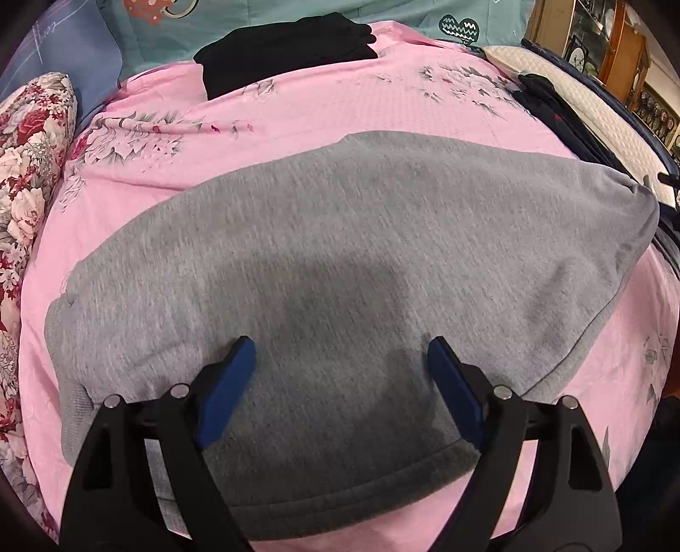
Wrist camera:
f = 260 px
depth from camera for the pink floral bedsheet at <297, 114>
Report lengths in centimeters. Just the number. 24.1
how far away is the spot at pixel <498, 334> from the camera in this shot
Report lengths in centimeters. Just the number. 11.8
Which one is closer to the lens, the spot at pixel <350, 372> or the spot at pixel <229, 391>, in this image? spot at pixel <229, 391>
